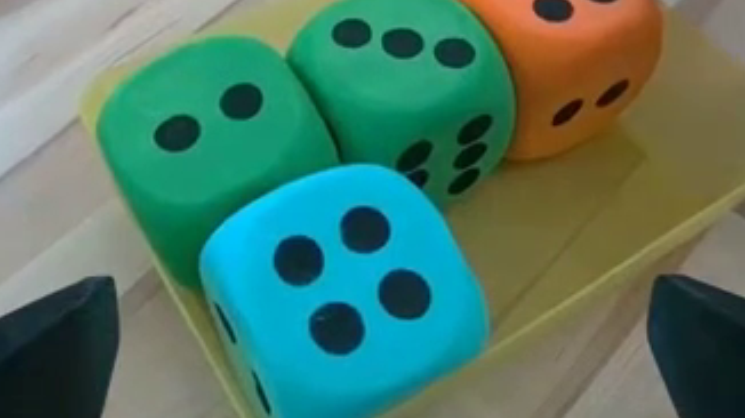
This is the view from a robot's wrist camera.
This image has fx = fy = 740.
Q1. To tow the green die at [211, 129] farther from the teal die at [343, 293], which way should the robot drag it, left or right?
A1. left

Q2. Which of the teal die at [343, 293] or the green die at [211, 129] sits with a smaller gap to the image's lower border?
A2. the teal die

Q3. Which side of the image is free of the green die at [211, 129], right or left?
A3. right

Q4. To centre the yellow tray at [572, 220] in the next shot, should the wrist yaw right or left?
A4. right

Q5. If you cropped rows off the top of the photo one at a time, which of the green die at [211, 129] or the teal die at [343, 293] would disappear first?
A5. the green die

